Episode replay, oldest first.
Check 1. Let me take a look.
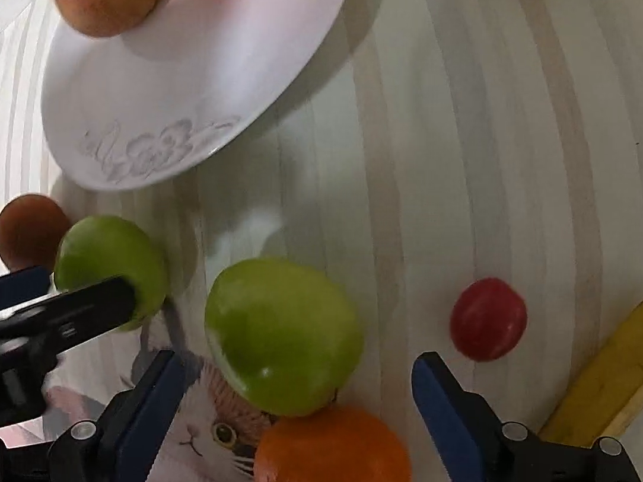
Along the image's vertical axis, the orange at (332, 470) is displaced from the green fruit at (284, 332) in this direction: down.
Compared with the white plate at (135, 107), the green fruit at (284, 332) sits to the right in the photo.
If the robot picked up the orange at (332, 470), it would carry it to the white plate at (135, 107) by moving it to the left in the frame.
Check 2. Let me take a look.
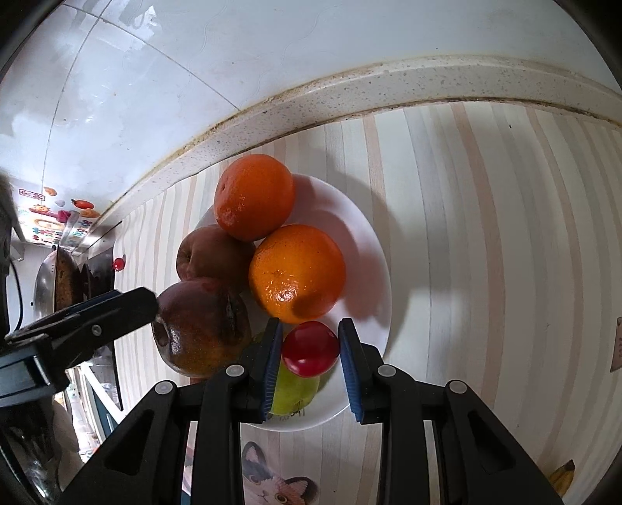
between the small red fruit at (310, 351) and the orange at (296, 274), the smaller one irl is the small red fruit.
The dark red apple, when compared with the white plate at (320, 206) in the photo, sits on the left.
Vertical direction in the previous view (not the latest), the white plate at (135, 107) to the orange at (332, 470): down.
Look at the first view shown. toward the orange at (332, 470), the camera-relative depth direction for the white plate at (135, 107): closer
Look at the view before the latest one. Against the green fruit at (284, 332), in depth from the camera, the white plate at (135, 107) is farther.
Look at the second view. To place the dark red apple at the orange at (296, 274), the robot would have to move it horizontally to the right in the image.
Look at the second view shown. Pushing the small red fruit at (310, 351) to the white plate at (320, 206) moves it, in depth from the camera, farther
